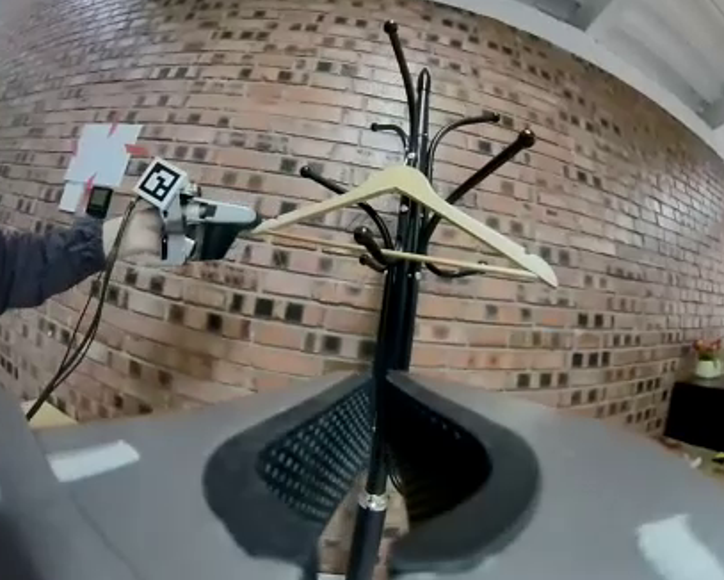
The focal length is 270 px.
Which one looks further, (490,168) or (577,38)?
(577,38)

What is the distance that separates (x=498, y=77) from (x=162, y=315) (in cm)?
123.4

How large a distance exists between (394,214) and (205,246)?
433 mm

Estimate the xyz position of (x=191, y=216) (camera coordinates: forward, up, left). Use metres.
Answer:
(0.342, 0.098, 0.247)

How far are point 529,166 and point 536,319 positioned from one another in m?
0.449

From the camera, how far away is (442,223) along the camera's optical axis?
0.645m

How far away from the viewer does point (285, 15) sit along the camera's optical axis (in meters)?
0.624

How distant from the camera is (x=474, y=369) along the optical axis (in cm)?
64.1

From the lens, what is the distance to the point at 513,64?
0.669m

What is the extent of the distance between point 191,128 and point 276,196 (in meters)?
0.349

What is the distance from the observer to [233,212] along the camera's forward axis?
1.215 feet

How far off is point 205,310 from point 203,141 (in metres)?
0.451

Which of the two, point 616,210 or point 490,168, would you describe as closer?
point 490,168

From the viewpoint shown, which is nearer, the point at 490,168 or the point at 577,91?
the point at 490,168

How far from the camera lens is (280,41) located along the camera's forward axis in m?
0.622

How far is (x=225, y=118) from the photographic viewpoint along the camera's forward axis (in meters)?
0.610

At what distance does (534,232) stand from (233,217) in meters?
0.735

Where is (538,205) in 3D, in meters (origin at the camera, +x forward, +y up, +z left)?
(0.660, 0.230, -0.509)

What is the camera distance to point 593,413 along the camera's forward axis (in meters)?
0.663

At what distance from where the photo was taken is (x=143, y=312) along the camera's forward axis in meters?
0.591

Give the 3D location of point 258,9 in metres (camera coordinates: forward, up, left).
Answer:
(0.618, 0.976, 0.393)
